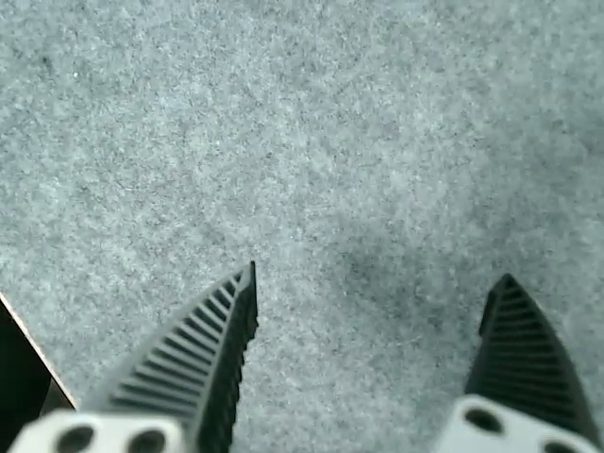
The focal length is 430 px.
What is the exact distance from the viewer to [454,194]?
0.587 ft

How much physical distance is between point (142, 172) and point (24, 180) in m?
0.05

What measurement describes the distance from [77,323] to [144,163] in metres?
0.08

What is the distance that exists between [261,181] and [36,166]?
3.93 inches

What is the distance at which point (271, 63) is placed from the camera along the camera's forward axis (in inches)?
7.01

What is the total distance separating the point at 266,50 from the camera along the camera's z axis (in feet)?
0.58

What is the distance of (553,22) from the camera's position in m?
0.17

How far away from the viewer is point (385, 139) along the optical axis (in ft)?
0.58

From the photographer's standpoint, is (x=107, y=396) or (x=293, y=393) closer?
(x=107, y=396)

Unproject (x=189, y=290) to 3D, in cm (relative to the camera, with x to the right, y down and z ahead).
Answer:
(-5.0, 2.8, 19.0)

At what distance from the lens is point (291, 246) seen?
0.18 m

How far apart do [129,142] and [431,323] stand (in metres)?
0.15

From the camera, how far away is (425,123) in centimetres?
17.7

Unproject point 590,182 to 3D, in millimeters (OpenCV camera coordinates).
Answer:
(119, -19, 176)

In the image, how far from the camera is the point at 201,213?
18.6 centimetres

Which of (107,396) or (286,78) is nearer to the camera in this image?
(107,396)

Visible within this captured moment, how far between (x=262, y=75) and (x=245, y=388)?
13.7 centimetres

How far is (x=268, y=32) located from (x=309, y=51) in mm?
19

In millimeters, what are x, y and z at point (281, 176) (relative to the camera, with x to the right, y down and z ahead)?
(-8, -22, 182)

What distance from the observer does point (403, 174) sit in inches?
7.05

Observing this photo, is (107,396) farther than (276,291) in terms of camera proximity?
No
